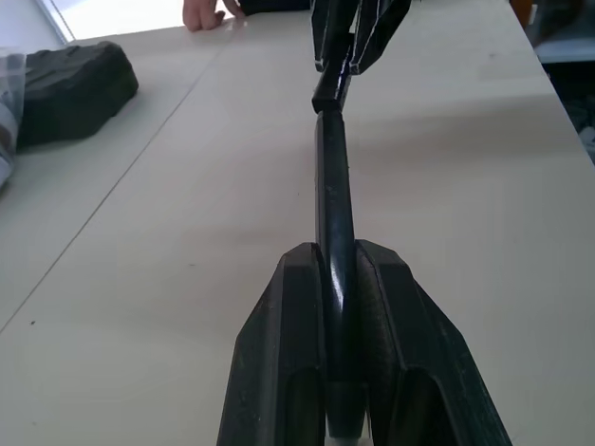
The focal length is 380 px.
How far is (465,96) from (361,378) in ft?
1.137

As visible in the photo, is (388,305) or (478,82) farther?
(478,82)

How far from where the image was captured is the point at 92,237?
0.299 m

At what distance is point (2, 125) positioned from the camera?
0.365 metres

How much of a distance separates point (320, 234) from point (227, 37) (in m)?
0.603

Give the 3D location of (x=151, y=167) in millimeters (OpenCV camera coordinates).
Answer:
(-140, -53, 359)

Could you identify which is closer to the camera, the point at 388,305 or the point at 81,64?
the point at 388,305

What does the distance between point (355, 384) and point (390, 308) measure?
0.063ft

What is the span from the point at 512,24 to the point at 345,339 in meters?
0.531

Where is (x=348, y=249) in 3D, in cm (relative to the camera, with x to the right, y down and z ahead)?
(1.2, 0.6, 9.0)

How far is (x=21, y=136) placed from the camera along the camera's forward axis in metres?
0.415

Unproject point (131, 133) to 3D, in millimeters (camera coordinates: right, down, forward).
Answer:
(-187, -101, 421)

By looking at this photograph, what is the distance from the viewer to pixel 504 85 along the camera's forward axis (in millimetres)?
353

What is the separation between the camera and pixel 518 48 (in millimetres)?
405

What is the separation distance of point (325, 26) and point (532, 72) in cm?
32.8

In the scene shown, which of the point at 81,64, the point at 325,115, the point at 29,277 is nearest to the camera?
the point at 325,115

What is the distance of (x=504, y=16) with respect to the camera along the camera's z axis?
0.477m

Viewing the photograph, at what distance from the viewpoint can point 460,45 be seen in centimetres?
43.5

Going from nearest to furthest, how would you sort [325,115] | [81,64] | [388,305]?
[388,305], [325,115], [81,64]

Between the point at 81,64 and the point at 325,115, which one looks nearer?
the point at 325,115

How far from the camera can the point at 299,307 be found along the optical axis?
0.067 metres

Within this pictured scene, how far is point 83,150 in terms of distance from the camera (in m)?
0.411
